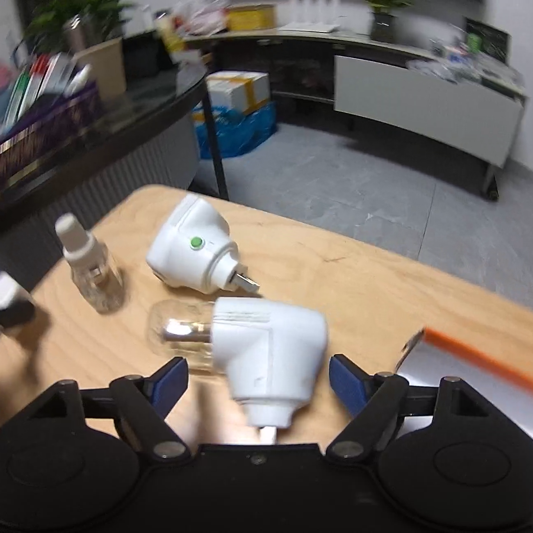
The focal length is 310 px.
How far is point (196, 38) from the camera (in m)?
0.968
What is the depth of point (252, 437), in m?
0.156
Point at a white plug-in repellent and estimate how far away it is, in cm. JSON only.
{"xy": [194, 252], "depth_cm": 18.8}
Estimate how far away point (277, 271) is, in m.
0.225
